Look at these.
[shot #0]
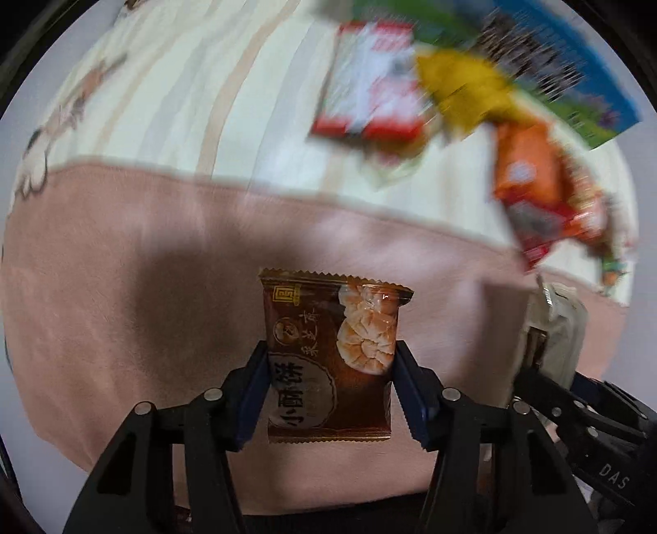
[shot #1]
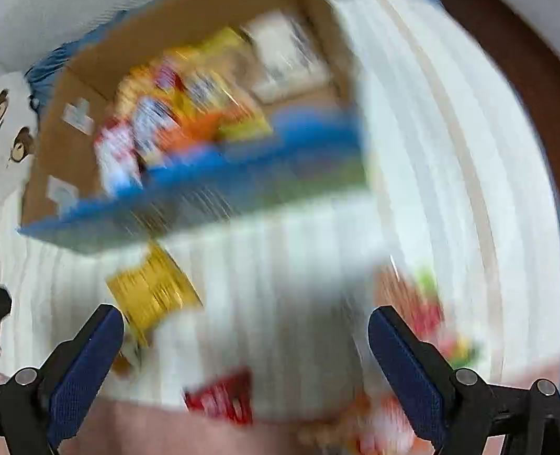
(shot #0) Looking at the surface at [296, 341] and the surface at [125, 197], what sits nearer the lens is the surface at [296, 341].
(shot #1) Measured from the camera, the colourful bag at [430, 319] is 19.7 cm away.
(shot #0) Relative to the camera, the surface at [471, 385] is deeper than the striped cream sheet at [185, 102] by 3.7 cm.
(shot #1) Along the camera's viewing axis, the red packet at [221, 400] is 25.2 cm out.
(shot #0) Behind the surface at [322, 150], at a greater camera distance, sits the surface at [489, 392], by 2.6 cm.
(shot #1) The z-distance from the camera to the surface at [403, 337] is 9.1 cm.
